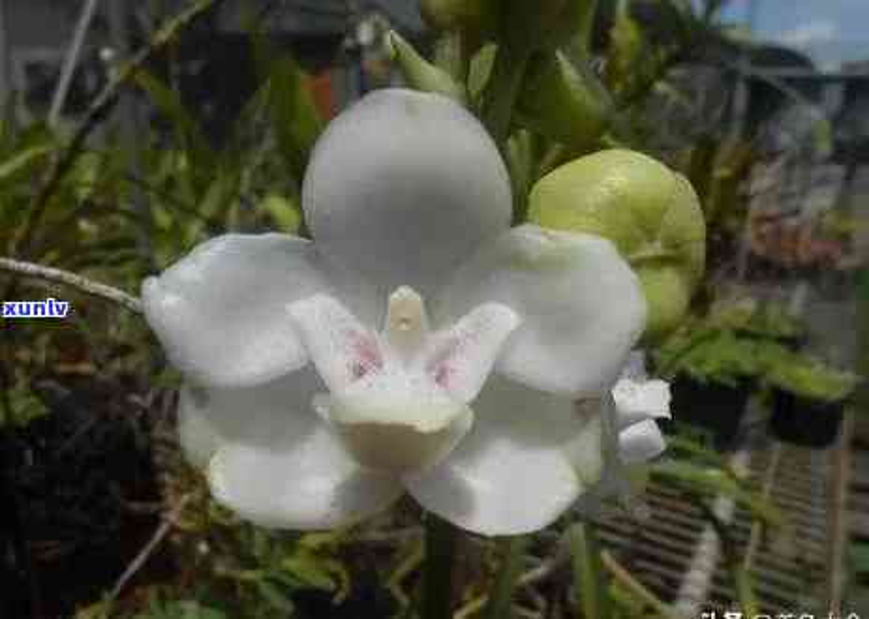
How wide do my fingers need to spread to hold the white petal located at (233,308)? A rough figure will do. 2 centimetres
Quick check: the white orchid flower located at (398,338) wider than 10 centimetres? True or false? false
